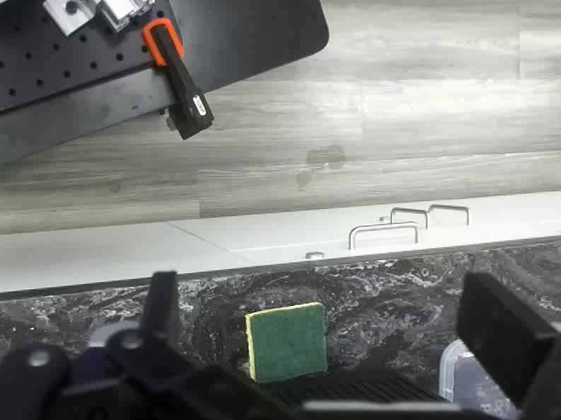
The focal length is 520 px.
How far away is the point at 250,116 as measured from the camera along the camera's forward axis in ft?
4.649

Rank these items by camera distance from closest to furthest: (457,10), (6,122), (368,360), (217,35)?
(6,122), (217,35), (368,360), (457,10)

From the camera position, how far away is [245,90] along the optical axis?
4.615ft

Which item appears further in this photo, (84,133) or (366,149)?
(366,149)

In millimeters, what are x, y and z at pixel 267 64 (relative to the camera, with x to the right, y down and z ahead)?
(-14, -146, 527)

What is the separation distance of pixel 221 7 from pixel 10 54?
19.8 cm

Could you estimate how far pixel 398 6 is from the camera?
5.132 feet

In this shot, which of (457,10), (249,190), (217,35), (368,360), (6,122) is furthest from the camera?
(457,10)

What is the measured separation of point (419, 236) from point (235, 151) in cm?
80.0

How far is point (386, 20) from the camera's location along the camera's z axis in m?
1.552

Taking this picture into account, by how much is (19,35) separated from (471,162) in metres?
1.508

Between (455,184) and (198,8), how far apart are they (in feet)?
4.402

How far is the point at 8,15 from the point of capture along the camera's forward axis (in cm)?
42.4

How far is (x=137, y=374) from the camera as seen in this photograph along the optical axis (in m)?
0.101

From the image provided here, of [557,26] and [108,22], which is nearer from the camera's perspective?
[108,22]

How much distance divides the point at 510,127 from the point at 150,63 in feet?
5.035

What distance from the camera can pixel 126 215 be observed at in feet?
4.291

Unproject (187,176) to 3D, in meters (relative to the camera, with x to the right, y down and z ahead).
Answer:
(-0.246, -0.088, 1.362)

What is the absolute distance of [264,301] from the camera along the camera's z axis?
0.522 metres

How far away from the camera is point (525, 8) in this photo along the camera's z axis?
5.731 feet

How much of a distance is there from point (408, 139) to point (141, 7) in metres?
1.264

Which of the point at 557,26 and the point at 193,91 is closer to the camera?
the point at 193,91

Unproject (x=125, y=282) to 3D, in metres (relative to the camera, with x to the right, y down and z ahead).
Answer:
(-0.149, 0.069, 0.485)
